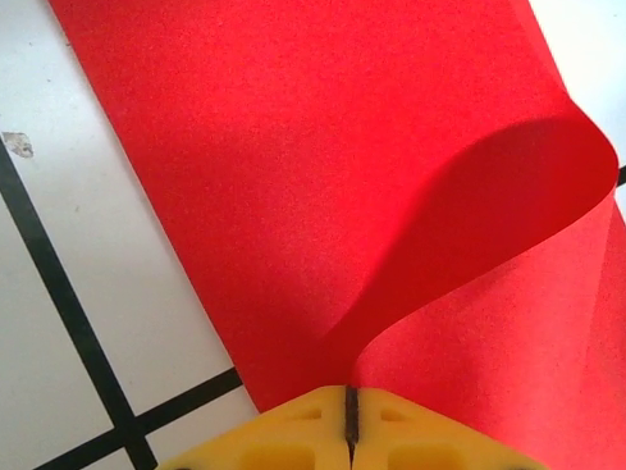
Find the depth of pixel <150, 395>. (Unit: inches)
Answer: 3.8 inches
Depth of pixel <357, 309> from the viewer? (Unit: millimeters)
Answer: 105 millimeters
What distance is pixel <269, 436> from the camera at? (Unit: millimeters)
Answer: 73 millimeters
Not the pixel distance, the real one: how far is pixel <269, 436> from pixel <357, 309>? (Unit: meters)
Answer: 0.038 meters
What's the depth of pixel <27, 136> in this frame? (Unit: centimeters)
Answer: 9.4 centimeters
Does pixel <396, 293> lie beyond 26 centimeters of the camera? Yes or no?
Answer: no
